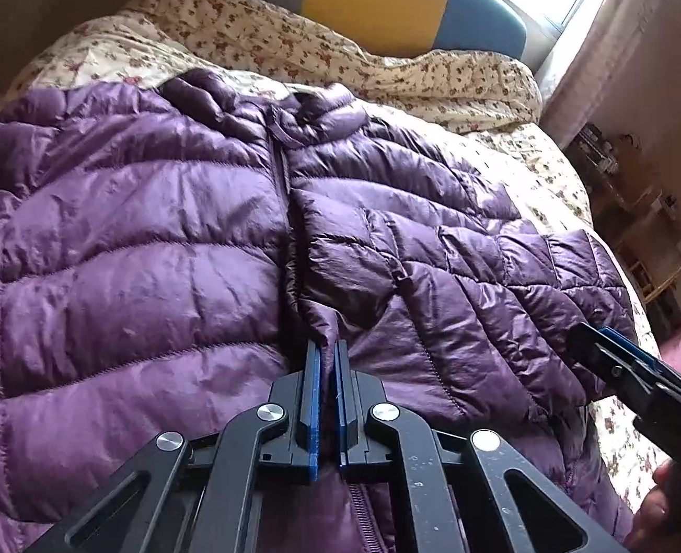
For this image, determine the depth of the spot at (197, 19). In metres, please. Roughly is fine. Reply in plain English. Relative to the camera, the spot at (197, 19) sits at a depth of 0.50m.
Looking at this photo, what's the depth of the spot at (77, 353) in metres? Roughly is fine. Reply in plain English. The spot at (77, 353) has a depth from the camera of 0.09m.
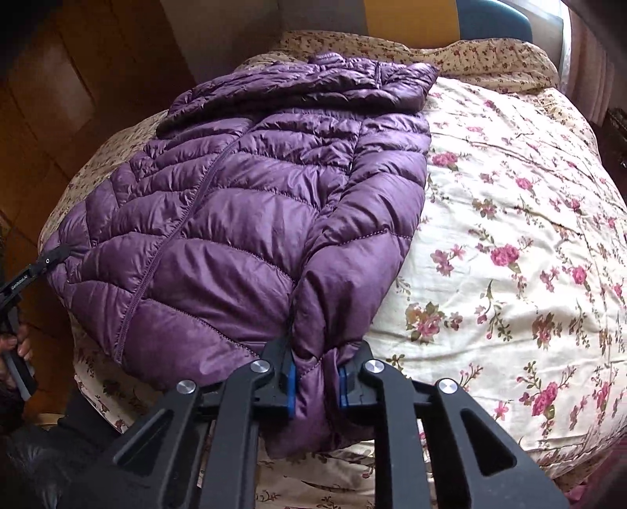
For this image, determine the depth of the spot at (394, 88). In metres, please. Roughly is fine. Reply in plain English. Relative to the camera, the spot at (394, 88) sits at a depth of 0.24m.
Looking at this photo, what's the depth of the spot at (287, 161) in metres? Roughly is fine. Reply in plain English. The spot at (287, 161) has a depth from the camera of 0.22m.
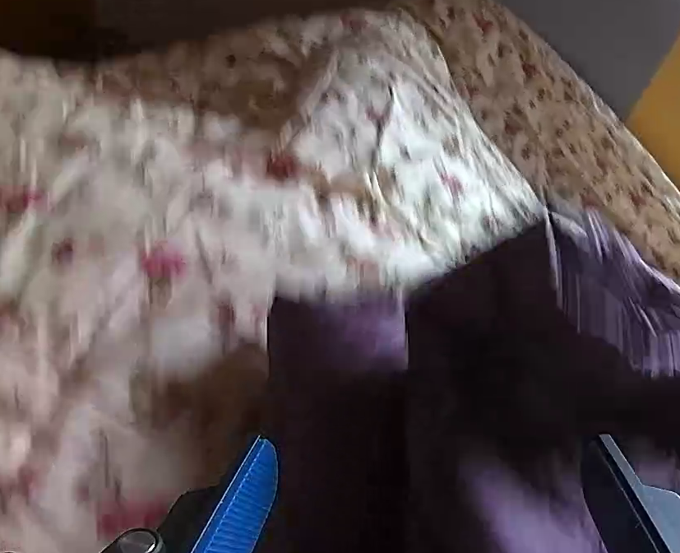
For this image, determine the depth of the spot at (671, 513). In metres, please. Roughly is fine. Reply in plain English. Relative to the camera, the spot at (671, 513) sits at a depth of 0.07m.
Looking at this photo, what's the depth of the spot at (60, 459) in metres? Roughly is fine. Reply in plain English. The spot at (60, 459) has a depth from the camera of 0.16m.
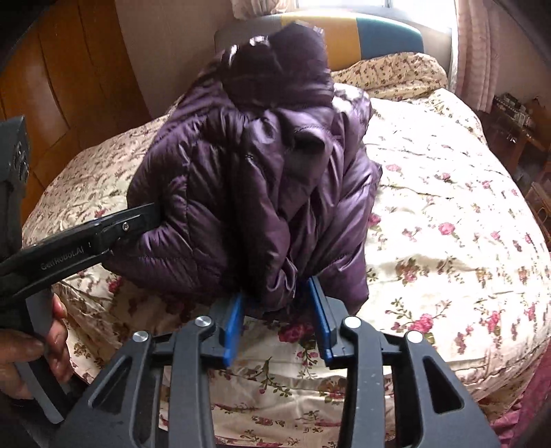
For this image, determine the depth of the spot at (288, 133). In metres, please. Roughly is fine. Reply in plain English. Relative to the camera, the spot at (288, 133) sits at a depth of 0.11m.
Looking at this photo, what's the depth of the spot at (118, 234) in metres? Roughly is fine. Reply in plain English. The spot at (118, 234) has a depth from the camera of 0.11m.
